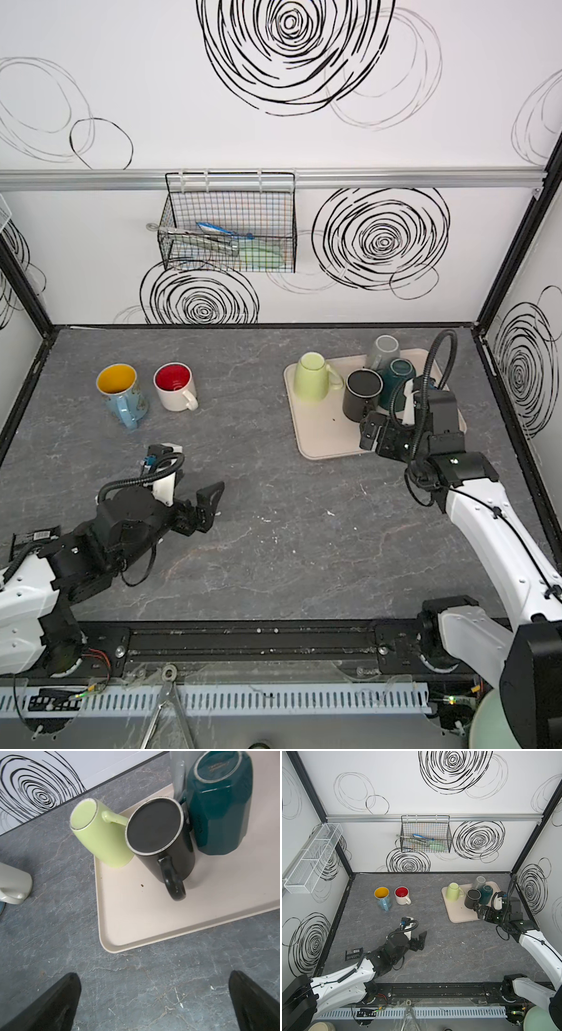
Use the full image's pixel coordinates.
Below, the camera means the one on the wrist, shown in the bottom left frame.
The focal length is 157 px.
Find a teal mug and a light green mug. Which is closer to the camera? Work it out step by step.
Teal mug: pixel (221, 811), depth ~ 17.6 cm
Light green mug: pixel (99, 836), depth ~ 24.7 cm
Depths: 17.6 < 24.7
Closer to the camera: teal mug
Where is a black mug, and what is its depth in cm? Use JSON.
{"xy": [160, 833], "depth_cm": 18.9}
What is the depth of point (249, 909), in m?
0.216
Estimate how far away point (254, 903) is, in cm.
21.5
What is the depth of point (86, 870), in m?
0.361
